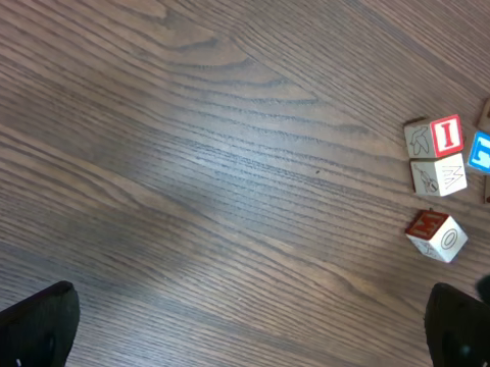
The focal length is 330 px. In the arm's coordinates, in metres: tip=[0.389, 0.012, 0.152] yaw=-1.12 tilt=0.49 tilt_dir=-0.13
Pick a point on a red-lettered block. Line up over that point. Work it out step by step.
Red-lettered block: pixel (435, 233)
Going straight down, the gripper lands at: (185, 218)
Offset right in the image: about 0.202 m
Offset up in the image: about -0.014 m
Image right, in the arm's axes = (cos(yaw), sin(yaw)) = (cos(-1.12), sin(-1.12)) = (0.436, -0.900)
Image up, in the arm's axes = (-sin(yaw), cos(yaw)) = (0.900, 0.436)
Move = offset right * image right + offset up * image up = 0.202 * (0.436, -0.900) + (-0.014) * (0.900, 0.436) = (0.075, -0.188) m
Goal = tip + move = (0.389, 0.012) + (0.075, -0.188) = (0.464, -0.176) m
Distance to move = sqrt(0.075^2 + (-0.188)^2) = 0.202 m
Already lined up (within 0.02 m)? 0.202 >= 0.02, so no
